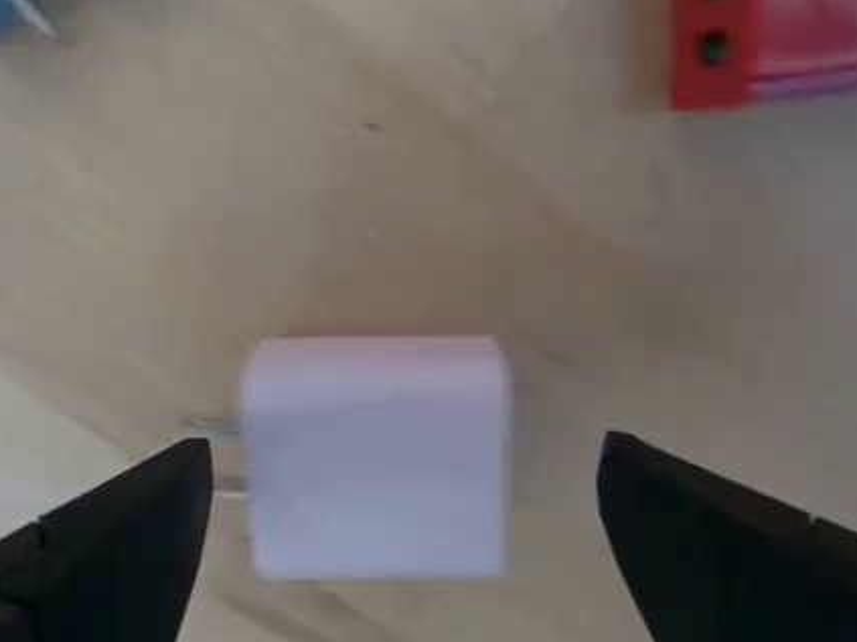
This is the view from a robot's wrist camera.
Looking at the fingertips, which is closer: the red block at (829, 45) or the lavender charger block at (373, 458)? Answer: Nearer: the lavender charger block
